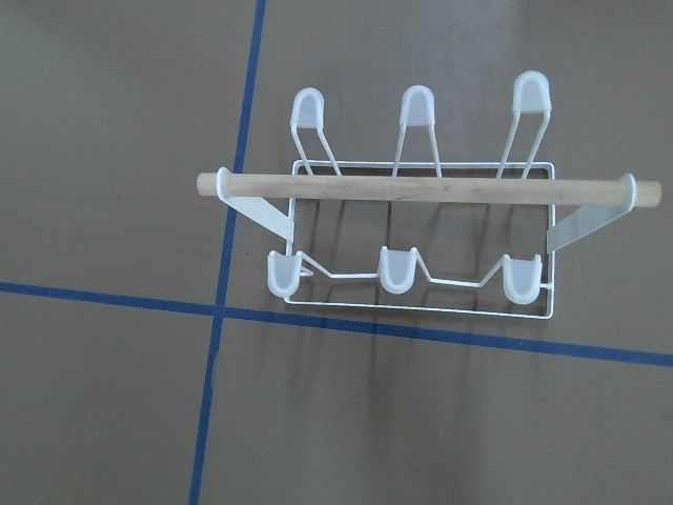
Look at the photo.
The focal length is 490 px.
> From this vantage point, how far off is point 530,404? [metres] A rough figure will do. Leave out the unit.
0.40
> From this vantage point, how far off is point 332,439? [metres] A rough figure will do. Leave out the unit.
0.42
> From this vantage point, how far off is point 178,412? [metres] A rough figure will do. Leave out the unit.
0.45
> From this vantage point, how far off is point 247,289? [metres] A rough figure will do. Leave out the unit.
0.45
